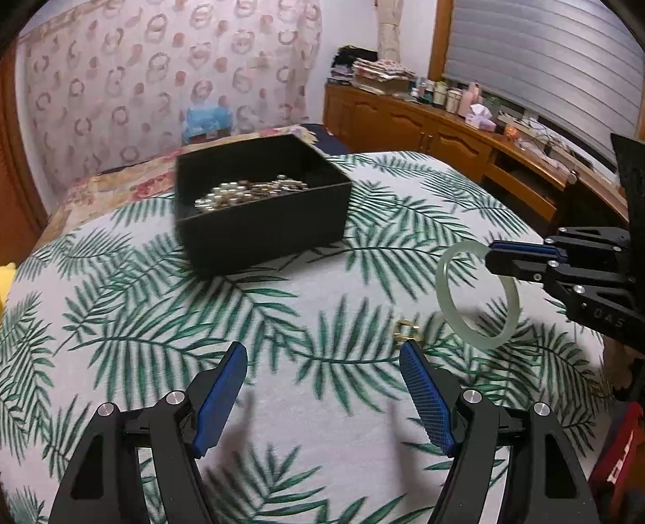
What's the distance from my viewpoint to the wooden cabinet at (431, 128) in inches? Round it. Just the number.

47

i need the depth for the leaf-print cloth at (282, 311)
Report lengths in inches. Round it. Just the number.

7

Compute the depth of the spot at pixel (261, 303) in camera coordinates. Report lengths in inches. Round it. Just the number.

7

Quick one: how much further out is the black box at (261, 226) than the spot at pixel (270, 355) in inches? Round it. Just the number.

1

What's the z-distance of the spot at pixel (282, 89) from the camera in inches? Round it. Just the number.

68

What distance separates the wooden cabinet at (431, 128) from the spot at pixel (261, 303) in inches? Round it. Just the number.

56

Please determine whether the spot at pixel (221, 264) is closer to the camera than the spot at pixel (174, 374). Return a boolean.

false

